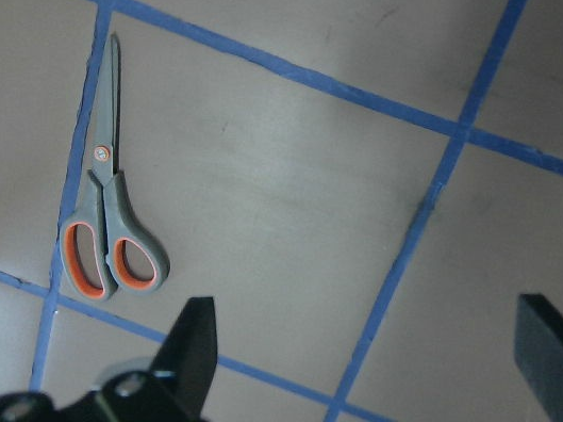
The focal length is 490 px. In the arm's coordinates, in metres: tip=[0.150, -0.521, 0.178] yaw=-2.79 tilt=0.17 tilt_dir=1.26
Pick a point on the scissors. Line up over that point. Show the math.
Scissors: pixel (104, 214)
Going straight down, the gripper lands at: (371, 189)
Offset right in the image ≈ -0.193 m
Offset up in the image ≈ -0.024 m
Image right, in the arm's axes = (cos(yaw), sin(yaw)) = (cos(-2.79), sin(-2.79)) = (-0.939, -0.344)
Image up, in the arm's axes = (-sin(yaw), cos(yaw)) = (0.344, -0.939)
Move = offset right × image right + offset up × image up = -0.193 × (-0.939, -0.344) + (-0.024) × (0.344, -0.939) = (0.173, 0.089) m
New position = tip + move = (0.150, -0.521) + (0.173, 0.089) = (0.323, -0.432) m
Distance to move = √(0.173² + 0.089²) = 0.195 m
Lined up already (within 0.02 m)? 0.195 ≥ 0.02, so no
